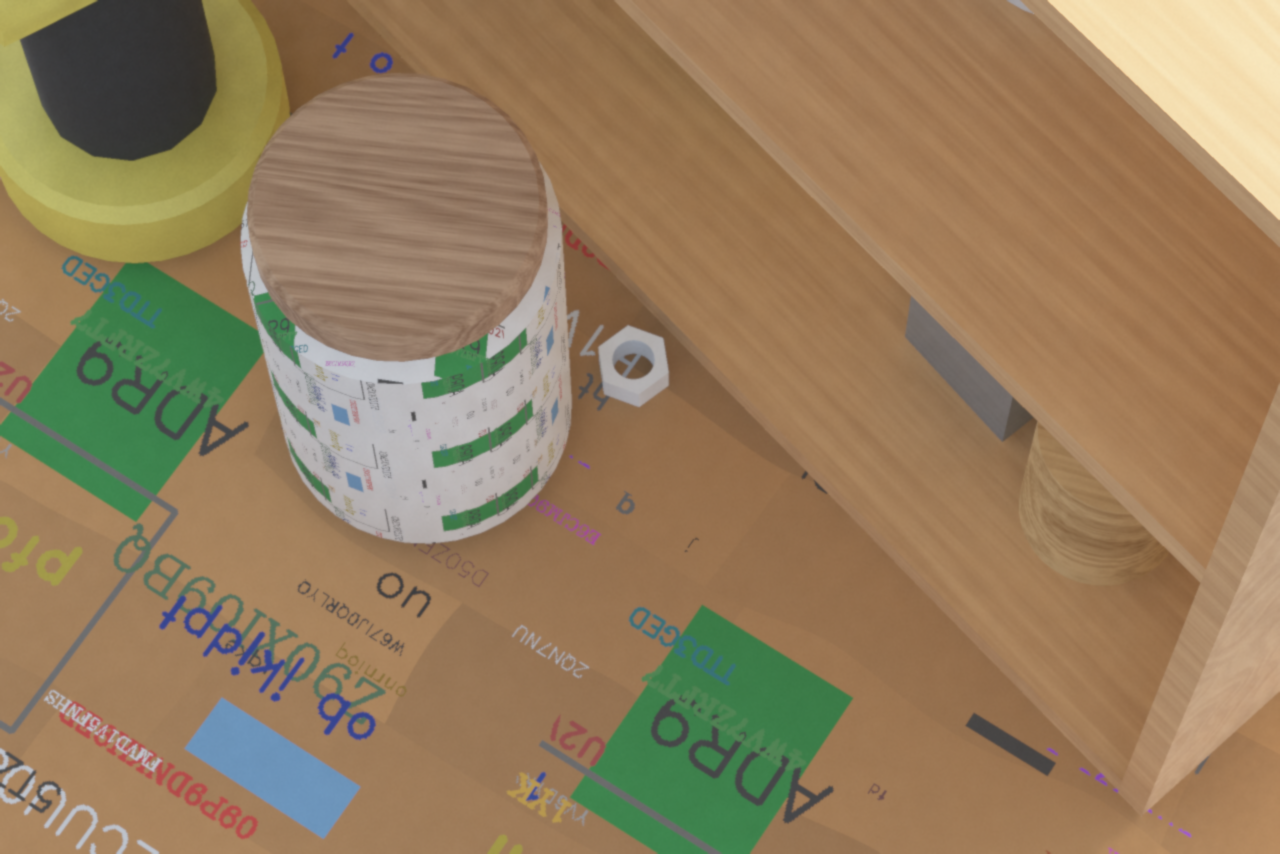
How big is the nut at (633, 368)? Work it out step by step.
True span ≈ 2.4 cm
Endpoints: (627, 326), (639, 405)
Span in pixels = √((639 − 627)² + (405 − 326)²) = 80 px
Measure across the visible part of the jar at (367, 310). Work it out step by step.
True span ≈ 8.4 cm
Endpoints: (255, 317), (565, 299)
Span in pixels = √((565 − 255)² + (317 − 299)²) = 311 px
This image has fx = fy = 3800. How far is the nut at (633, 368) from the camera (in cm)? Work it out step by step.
Depth = focal length × true span / span in pixels = 3800 × 2.4 / 80 = 114.0 cm
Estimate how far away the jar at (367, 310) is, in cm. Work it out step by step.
Depth = focal length × true span / span in pixels = 3800 × 8.4 / 311 = 102.6 cm
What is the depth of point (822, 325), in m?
1.12
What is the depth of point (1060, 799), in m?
1.08
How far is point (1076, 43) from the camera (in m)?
0.77
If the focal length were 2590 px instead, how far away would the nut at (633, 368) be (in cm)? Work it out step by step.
Depth = focal length × true span / span in pixels = 2590 × 2.4 / 80 = 77.7 cm
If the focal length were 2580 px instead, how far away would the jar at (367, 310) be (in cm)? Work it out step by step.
Depth = focal length × true span / span in pixels = 2580 × 8.4 / 311 = 69.7 cm
